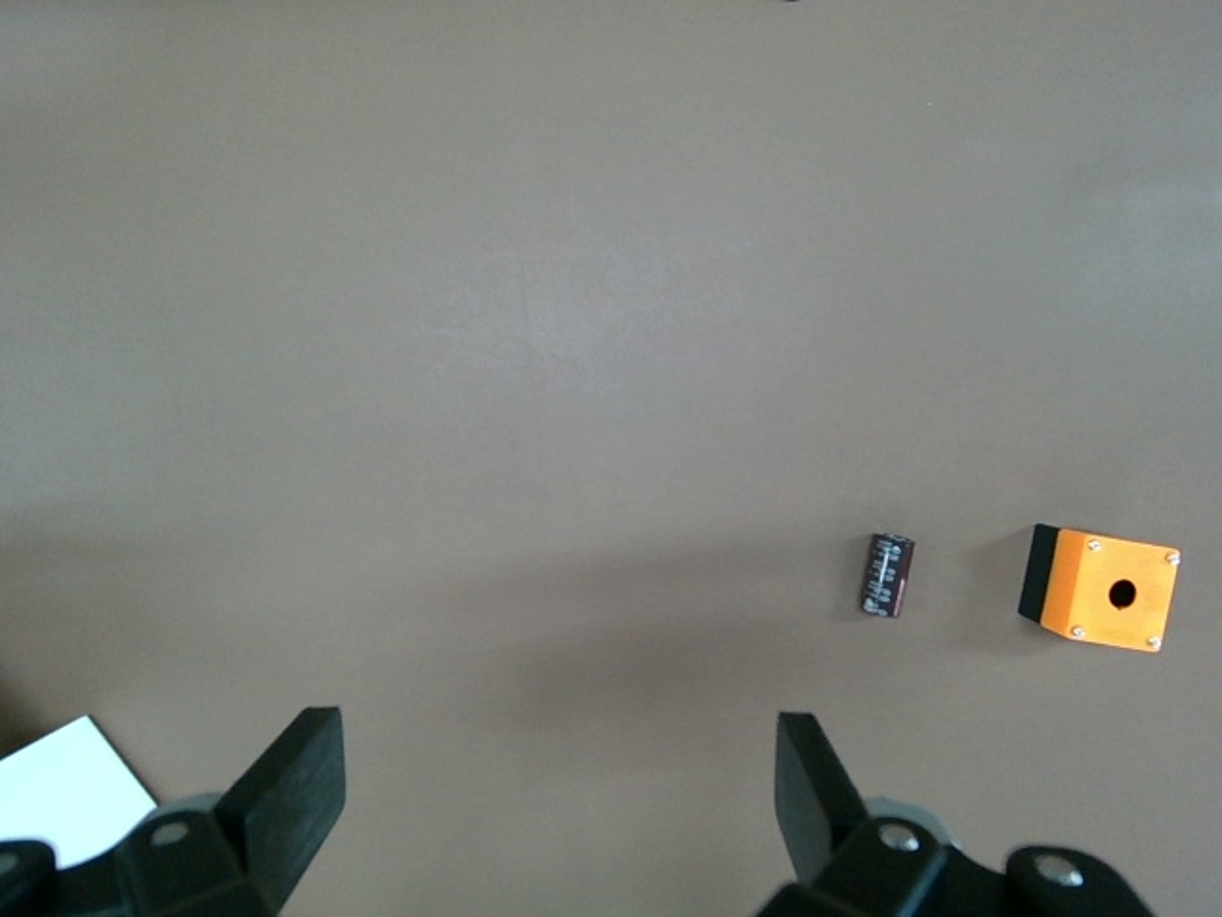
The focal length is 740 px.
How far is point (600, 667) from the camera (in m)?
0.59
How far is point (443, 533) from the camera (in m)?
0.58
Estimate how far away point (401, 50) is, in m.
0.56
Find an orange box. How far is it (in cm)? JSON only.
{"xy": [1093, 587], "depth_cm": 53.6}
